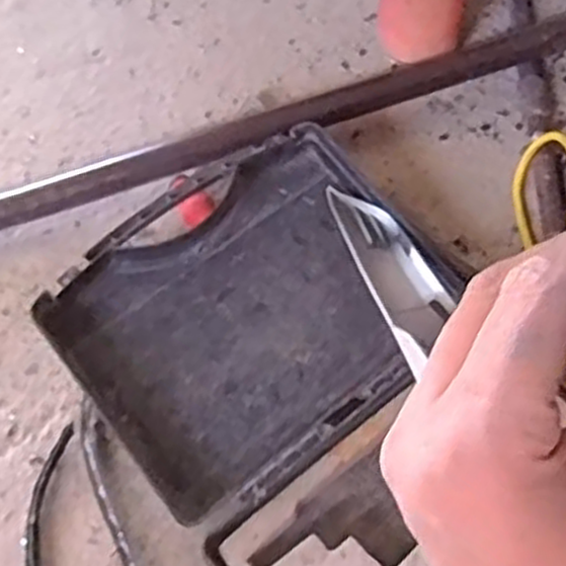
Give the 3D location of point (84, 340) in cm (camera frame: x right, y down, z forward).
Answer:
(-15.9, 4.5, 64.8)

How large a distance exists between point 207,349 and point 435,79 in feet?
1.198

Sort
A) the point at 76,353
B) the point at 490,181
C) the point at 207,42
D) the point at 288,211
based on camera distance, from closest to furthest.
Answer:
the point at 76,353 < the point at 288,211 < the point at 490,181 < the point at 207,42

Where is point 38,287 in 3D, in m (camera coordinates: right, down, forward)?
(-0.225, 0.003, 0.744)

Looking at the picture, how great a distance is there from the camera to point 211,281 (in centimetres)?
67.9

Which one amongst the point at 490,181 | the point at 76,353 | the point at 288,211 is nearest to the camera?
the point at 76,353

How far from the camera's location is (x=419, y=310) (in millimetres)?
614

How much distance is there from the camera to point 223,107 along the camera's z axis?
83.4 cm

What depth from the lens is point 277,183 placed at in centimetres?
71.8

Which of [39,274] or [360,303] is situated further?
[39,274]

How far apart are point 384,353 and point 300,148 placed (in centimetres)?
20.5

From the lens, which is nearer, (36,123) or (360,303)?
(360,303)

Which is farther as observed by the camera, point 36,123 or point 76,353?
point 36,123

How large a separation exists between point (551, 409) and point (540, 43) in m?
0.704

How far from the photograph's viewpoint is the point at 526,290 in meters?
0.185

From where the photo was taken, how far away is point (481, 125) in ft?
2.638

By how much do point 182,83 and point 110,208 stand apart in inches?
6.82

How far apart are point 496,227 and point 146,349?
1.116ft

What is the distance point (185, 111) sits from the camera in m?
0.842

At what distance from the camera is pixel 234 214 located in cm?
70.5

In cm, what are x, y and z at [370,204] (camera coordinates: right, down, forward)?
(7.7, -7.0, 70.0)

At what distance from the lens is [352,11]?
89.3 cm

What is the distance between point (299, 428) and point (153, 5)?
54.3cm
